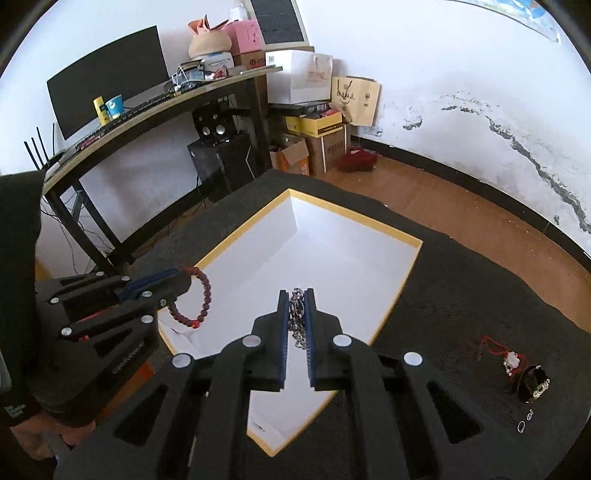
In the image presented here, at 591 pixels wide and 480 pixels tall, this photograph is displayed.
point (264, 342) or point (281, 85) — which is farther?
point (281, 85)

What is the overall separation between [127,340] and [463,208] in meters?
1.50

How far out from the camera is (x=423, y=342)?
0.921 ft

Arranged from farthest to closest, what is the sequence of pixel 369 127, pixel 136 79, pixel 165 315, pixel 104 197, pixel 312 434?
pixel 369 127
pixel 104 197
pixel 136 79
pixel 165 315
pixel 312 434

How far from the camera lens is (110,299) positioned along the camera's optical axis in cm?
11.9

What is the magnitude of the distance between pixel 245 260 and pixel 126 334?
0.975 ft

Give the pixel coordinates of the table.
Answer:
(462, 295)

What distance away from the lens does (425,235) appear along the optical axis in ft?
1.38

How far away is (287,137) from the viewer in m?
1.31

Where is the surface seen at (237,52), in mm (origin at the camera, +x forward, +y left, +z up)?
(920, 341, 1088)

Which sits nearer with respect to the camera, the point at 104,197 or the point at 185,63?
the point at 185,63

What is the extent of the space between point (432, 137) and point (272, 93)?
1053mm

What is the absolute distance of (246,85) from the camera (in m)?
0.75

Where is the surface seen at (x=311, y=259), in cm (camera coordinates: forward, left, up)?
(41.5, -2.6, -3.0)

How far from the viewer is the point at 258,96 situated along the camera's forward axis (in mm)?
811

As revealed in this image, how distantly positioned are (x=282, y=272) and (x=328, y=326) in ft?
1.04

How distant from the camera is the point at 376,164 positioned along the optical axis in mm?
1478

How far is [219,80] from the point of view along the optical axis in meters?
0.63
